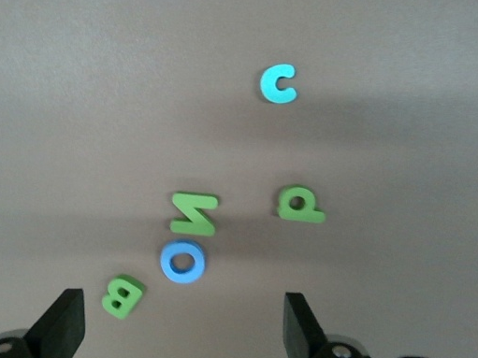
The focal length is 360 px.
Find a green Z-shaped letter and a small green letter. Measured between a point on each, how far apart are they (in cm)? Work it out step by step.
Green Z-shaped letter: pixel (198, 225), depth ≈ 26.1 cm
Small green letter: pixel (125, 291), depth ≈ 28.0 cm
Difference across the image ≈ 7.8 cm
Depth difference = 28.0 − 26.1 = 1.9 cm
Straight-line distance = √(difference across the image² + depth difference²) = √(7.8² + 1.9²) = 8.0 cm
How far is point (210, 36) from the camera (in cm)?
23.6
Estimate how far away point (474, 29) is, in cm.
23.2
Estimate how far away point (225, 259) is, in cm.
27.3
